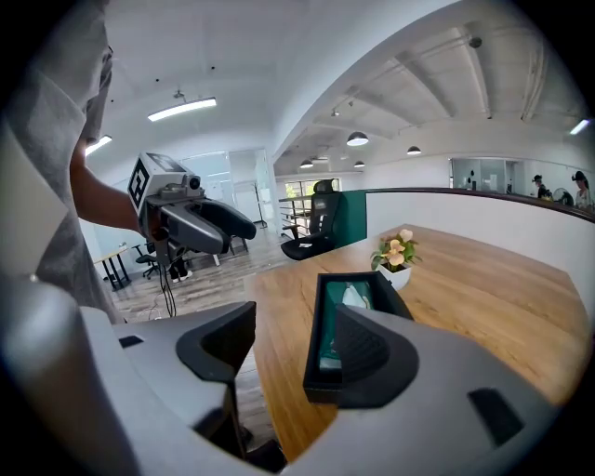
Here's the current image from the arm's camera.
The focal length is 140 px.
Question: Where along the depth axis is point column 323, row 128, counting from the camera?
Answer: 4.47 meters

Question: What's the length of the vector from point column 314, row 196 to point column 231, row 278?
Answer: 1.70 meters

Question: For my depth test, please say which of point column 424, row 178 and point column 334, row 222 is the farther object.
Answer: point column 424, row 178

